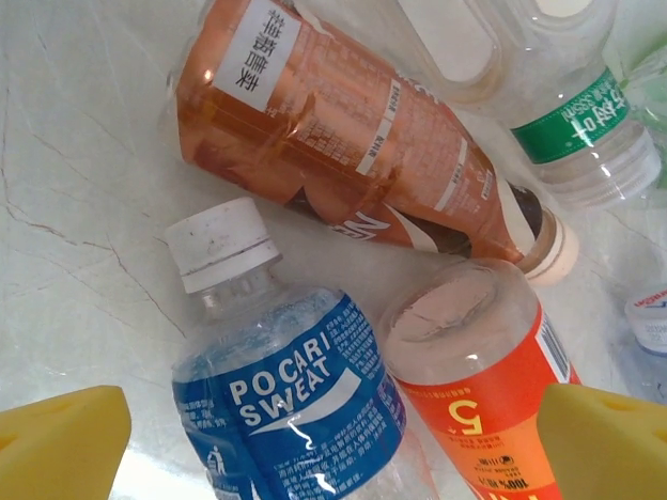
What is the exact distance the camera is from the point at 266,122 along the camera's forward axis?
0.354 ft

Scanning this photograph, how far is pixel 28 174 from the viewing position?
14.4 centimetres

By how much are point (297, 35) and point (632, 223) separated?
208mm

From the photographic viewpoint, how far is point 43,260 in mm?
146

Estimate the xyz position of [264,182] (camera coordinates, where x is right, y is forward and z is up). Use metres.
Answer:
(-0.020, 0.120, 0.019)

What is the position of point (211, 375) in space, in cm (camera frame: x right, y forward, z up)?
(-3.3, 11.4, -3.4)

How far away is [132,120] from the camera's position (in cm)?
15.3

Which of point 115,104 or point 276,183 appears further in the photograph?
point 115,104

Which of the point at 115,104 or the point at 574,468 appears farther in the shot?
the point at 115,104

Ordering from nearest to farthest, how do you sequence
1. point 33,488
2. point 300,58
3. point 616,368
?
point 33,488, point 300,58, point 616,368

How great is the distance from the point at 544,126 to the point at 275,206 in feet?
0.356

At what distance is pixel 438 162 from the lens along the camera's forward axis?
129 mm

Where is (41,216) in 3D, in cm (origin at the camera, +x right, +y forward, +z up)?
(-10.3, 14.6, 1.2)

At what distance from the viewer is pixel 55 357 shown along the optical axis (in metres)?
0.148

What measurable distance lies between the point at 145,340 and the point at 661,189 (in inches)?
9.92

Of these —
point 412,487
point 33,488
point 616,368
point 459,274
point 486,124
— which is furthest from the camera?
point 616,368

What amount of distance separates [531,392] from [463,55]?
12.4cm

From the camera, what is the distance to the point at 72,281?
0.488 feet

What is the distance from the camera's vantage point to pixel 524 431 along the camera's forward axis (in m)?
0.132

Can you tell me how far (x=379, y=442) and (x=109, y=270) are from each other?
111 mm

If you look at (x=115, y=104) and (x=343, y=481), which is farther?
(x=115, y=104)

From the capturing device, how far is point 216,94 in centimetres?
10.2
